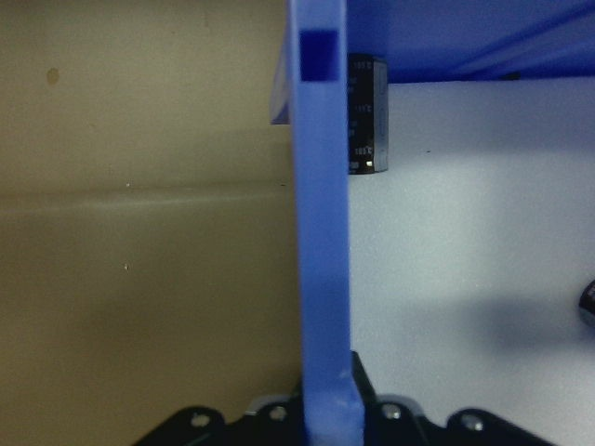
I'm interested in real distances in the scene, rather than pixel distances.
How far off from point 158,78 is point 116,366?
7.20 inches

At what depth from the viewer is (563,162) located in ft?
0.71

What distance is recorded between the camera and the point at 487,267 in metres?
0.22

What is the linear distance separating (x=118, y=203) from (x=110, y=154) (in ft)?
0.10

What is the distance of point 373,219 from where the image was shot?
218 mm

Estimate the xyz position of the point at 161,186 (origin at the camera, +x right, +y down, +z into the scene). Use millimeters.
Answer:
(-84, -22, 259)

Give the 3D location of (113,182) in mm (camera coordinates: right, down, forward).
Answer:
(-112, -24, 258)

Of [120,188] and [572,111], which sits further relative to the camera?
[120,188]

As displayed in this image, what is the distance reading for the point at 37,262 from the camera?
0.27 m

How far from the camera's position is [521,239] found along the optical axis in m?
0.22

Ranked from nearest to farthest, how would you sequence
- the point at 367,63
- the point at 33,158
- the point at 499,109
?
the point at 367,63 → the point at 499,109 → the point at 33,158

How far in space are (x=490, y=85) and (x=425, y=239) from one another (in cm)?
8.2

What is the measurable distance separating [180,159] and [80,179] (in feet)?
0.20

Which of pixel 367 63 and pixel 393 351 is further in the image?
pixel 393 351

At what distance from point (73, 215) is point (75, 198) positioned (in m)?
0.01

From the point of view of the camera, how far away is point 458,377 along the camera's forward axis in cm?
23.1

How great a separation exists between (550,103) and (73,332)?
0.997 ft

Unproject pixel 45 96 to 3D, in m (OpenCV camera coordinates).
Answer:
(-0.149, -0.073, 0.249)

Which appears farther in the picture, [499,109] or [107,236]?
[107,236]

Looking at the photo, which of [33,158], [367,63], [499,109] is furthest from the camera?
[33,158]

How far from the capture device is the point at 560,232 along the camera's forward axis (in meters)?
0.22

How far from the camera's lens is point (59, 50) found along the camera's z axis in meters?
0.24

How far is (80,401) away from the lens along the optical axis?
28.2 cm
